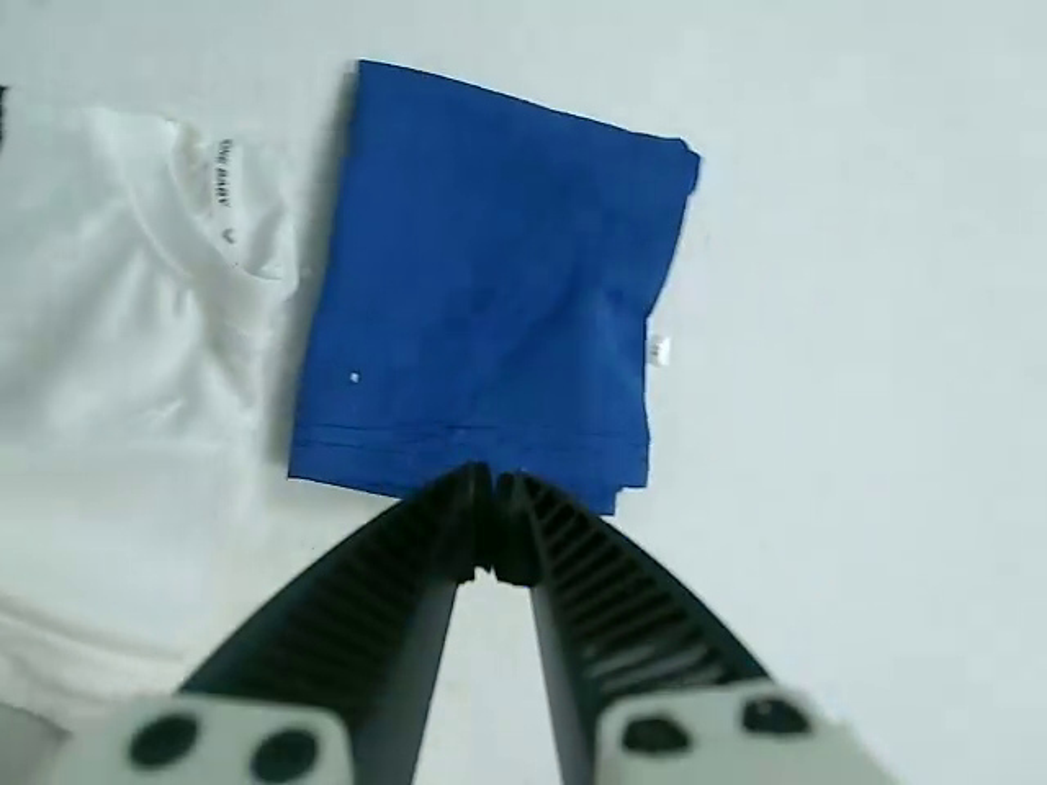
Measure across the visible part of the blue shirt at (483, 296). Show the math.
Actual span ~ 13.0 cm
Edges: (326, 268), (647, 327)
Span in pixels = sqrt((647 - 326)**2 + (327 - 268)**2) = 326 px
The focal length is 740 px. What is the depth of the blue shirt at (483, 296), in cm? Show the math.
Distance from the camera = focal length * actual span / span in pixels = 740 * 13.0 / 326 = 29.5 cm
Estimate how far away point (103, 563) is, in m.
0.265
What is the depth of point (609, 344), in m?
0.296
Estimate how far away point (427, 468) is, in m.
0.275
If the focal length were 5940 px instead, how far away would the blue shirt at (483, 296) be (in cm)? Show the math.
Distance from the camera = focal length * actual span / span in pixels = 5940 * 13.0 / 326 = 236.9 cm
